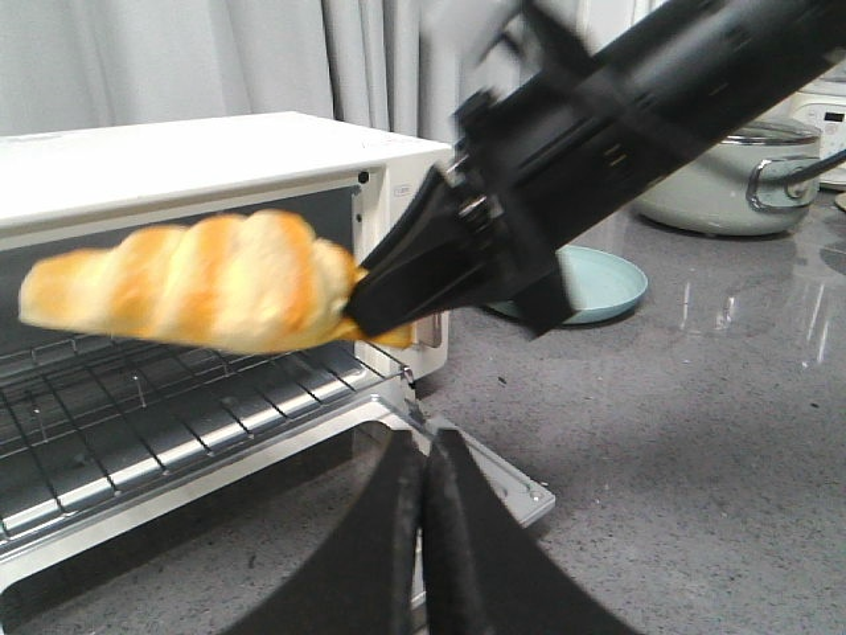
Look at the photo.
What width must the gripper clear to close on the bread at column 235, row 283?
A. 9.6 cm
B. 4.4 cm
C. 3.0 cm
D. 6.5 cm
B.
